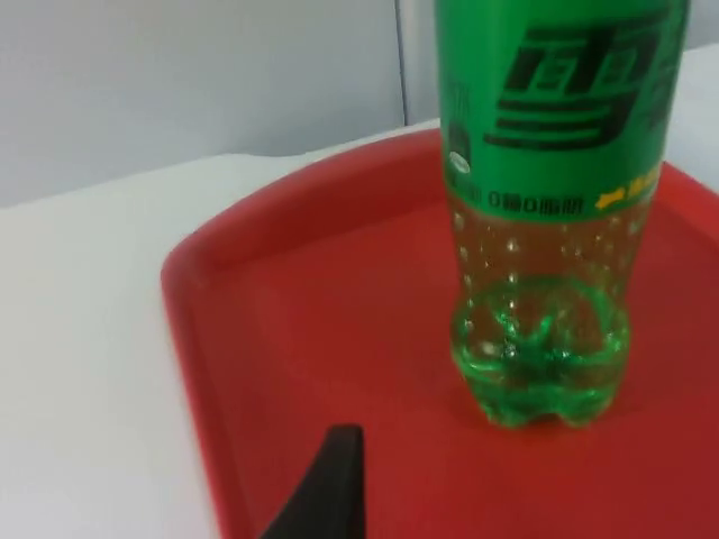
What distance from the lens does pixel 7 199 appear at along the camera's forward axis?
41.7cm

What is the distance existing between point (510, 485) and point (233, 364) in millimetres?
123

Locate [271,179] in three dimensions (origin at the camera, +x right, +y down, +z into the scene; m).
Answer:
(-0.055, -0.061, 0.409)

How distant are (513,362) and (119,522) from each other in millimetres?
147

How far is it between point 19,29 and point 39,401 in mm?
202

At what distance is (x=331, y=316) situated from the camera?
1.011ft

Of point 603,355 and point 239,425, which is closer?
point 603,355

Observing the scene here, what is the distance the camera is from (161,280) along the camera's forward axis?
0.319 m

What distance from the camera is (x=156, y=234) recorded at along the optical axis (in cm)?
38.0

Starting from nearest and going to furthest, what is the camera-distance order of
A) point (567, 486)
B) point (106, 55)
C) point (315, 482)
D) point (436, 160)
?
point (315, 482) < point (567, 486) < point (436, 160) < point (106, 55)

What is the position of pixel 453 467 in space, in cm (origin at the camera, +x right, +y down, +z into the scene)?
(3.1, 6.5, 24.1)

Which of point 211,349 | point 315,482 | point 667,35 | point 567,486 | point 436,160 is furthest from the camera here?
point 436,160

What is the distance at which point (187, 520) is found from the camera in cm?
23.9

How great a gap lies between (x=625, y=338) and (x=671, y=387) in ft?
0.112

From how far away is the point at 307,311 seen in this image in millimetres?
312

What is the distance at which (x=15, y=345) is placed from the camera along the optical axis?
32.1cm

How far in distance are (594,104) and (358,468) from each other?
0.107m

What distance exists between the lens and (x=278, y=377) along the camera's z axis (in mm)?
283

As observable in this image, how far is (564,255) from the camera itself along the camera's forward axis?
7.69 inches

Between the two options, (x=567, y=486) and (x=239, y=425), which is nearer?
(x=567, y=486)

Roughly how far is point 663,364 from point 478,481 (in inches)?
3.52

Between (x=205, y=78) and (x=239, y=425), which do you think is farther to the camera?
(x=205, y=78)

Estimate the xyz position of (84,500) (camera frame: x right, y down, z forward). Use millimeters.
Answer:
(-101, 79, 251)
